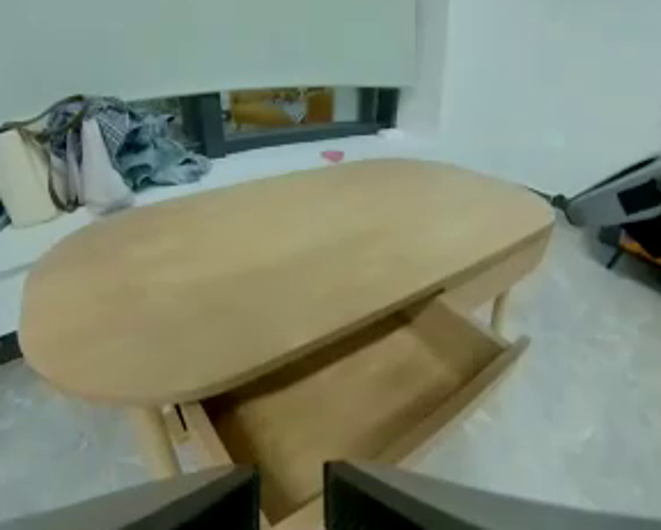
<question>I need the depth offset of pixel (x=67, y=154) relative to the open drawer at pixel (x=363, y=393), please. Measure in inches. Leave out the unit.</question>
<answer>12.7</answer>
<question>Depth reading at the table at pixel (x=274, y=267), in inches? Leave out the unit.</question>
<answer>16.1</answer>
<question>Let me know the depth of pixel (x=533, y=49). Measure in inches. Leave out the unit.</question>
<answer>64.5</answer>
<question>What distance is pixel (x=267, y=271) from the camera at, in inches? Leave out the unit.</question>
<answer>15.7</answer>
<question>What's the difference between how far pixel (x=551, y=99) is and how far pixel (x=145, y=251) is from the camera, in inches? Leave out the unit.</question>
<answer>52.9</answer>
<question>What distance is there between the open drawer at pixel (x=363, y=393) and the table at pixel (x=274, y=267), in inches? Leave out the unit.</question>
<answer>7.1</answer>
